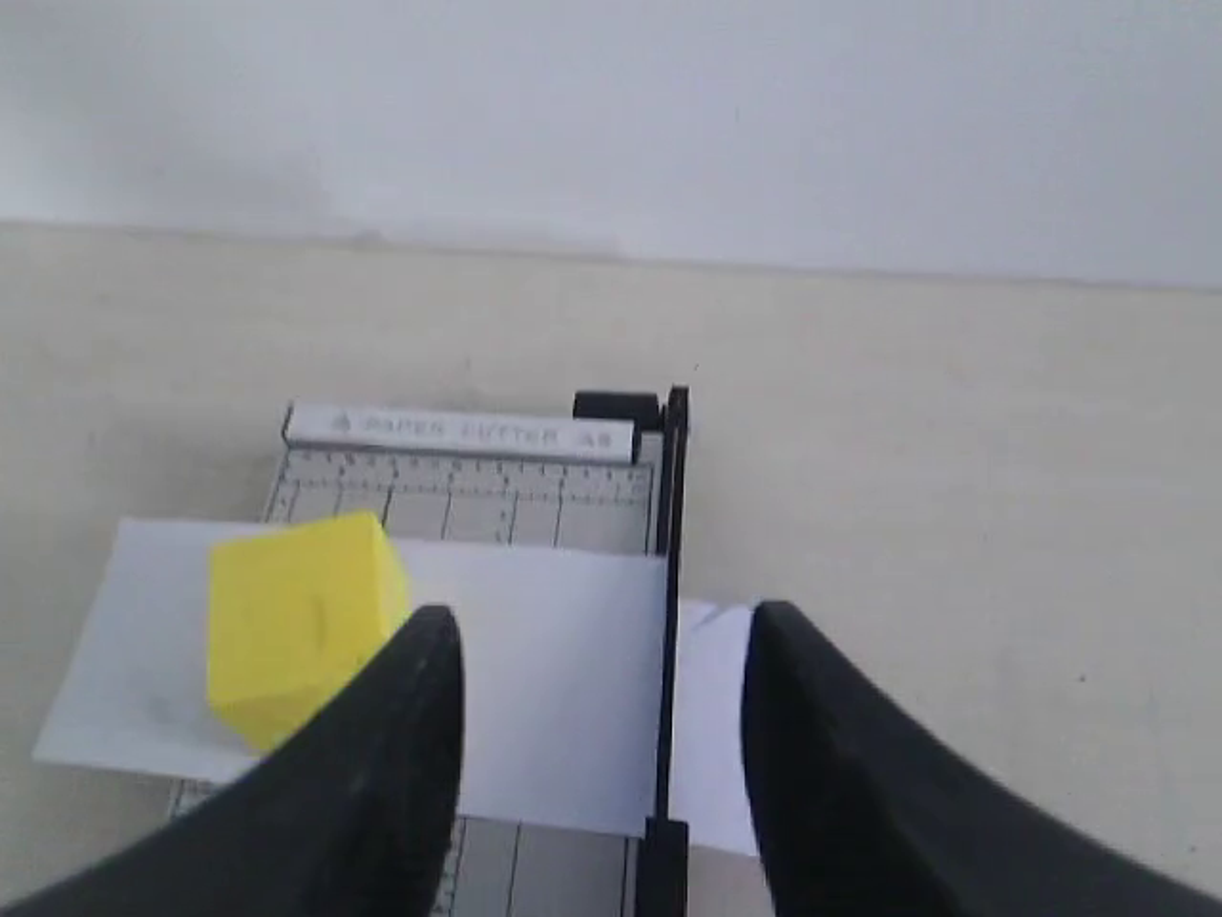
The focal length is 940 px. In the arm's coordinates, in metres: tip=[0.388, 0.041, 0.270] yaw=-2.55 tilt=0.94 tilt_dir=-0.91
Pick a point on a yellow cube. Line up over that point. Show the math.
Yellow cube: at (308, 600)
Spot straight below the gripper: (650, 905)
Gap right in the image ≈ -0.117 m
Gap up in the image ≈ 0.088 m
Image right, in the arm's axes = (cos(yaw), sin(yaw)) = (cos(-2.55), sin(-2.55)) = (-0.830, -0.558)
Image up, in the arm's axes = (-sin(yaw), cos(yaw)) = (0.558, -0.830)
Move = gap right * image right + gap up * image up = -0.117 * (-0.830, -0.558) + 0.088 * (0.558, -0.830) = (0.146, -0.008) m
Goal = tip + move = (0.388, 0.041) + (0.146, -0.008) = (0.534, 0.033) m
Distance to move = sqrt(0.146^2 + (-0.008)^2) = 0.146 m
Lined up before moving (within 0.02 m)? 0.146 >= 0.02, so no
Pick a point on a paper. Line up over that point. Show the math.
Paper: at (707, 765)
Spot straight below the gripper: (650, 905)
Gap right in the image ≈ 0.022 m
Gap up in the image ≈ 0.048 m
Image right, in the arm's axes = (cos(yaw), sin(yaw)) = (cos(-2.55), sin(-2.55)) = (-0.830, -0.558)
Image up, in the arm's axes = (-sin(yaw), cos(yaw)) = (0.558, -0.830)
Move = gap right * image right + gap up * image up = 0.022 * (-0.830, -0.558) + 0.048 * (0.558, -0.830) = (0.009, -0.052) m
Goal = tip + move = (0.388, 0.041) + (0.009, -0.052) = (0.397, -0.011) m
Distance to move = sqrt(0.009^2 + (-0.052)^2) = 0.053 m
Lined up before moving (within 0.02 m)? 0.053 >= 0.02, so no
